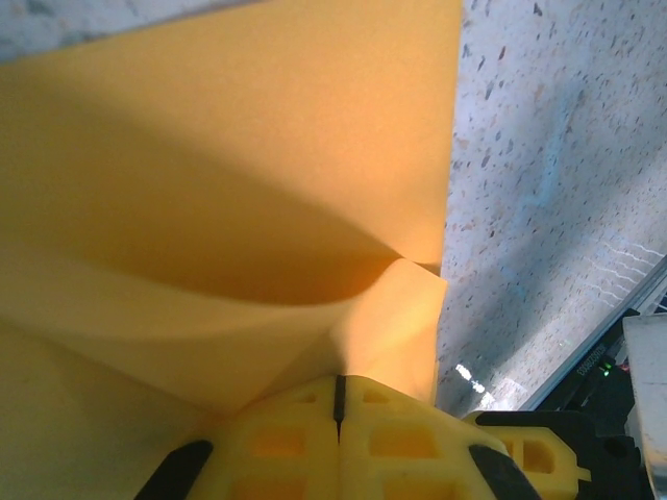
<question>I need to know which of the spot at 370,200 and the paper near 230,156 is farther from the camera. Reply in plain English.</question>
<answer>In this photo, of the spot at 370,200 and the paper near 230,156, the more distant one is the spot at 370,200.</answer>
<question>How far does the camera sit from the spot at 649,68? Reply in plain English.</question>
<answer>The camera is separated from the spot at 649,68 by 13.5 cm.</answer>
<question>Tell me the distance from the camera to the spot at 577,79. Reply in plain English.</question>
<answer>By my estimate, the spot at 577,79 is 10.5 cm from the camera.</answer>
<question>For this image, determine the depth of the spot at 603,28. Reply in plain English.</question>
<answer>Along the camera's viewing axis, the spot at 603,28 is 10.2 cm out.</answer>
